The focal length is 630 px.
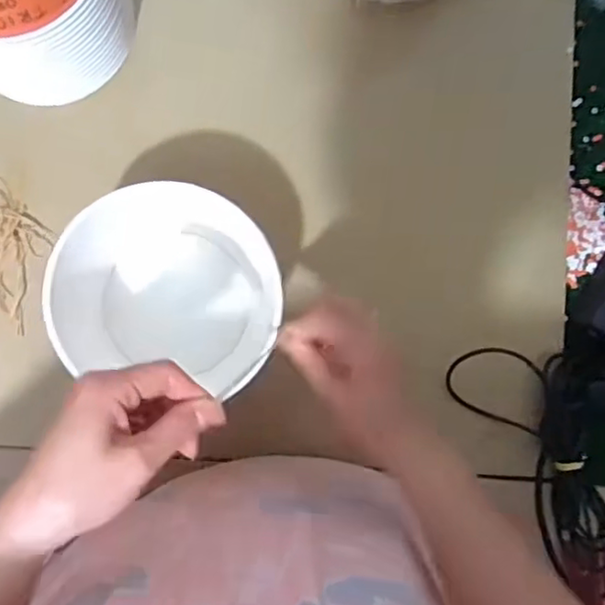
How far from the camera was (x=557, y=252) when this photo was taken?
23.97 inches

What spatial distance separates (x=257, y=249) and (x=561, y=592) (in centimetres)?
28.6

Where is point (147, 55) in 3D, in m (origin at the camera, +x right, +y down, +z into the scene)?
(-0.169, -0.262, 0.644)

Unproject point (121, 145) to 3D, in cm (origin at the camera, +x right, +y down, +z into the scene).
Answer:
(-20.1, -17.2, 66.0)

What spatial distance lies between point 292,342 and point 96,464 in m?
0.174

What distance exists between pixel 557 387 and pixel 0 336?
50.3cm

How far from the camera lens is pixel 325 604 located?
31.3 cm

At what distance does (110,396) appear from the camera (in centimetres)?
30.3

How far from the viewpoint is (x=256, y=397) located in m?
0.550

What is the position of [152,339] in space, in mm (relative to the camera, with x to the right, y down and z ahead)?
(-142, 34, 565)

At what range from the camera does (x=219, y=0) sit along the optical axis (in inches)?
24.47

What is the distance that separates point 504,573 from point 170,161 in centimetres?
41.5

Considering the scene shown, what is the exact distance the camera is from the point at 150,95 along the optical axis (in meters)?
0.655

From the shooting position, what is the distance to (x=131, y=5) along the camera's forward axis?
0.552 meters

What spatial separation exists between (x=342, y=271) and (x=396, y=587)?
0.319 metres

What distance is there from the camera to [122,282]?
1.803ft

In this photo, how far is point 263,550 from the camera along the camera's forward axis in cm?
36.9
